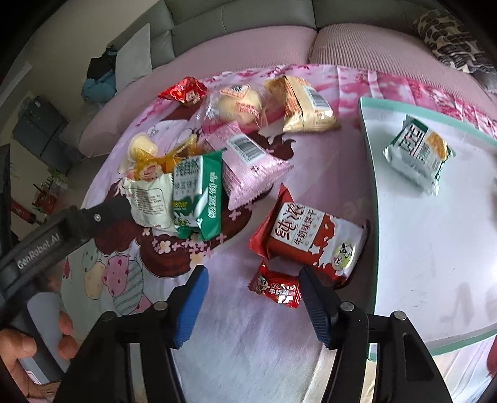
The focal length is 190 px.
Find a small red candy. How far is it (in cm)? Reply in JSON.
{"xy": [276, 288], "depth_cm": 12.5}
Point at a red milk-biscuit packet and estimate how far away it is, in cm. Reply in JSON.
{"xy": [311, 242], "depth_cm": 12.2}
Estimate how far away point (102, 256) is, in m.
0.21
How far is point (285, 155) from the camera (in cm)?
18.2
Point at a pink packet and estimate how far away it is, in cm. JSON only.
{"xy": [248, 167], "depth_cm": 15.6}
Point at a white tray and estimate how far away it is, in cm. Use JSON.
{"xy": [404, 248], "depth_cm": 11.2}
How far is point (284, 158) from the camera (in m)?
0.18
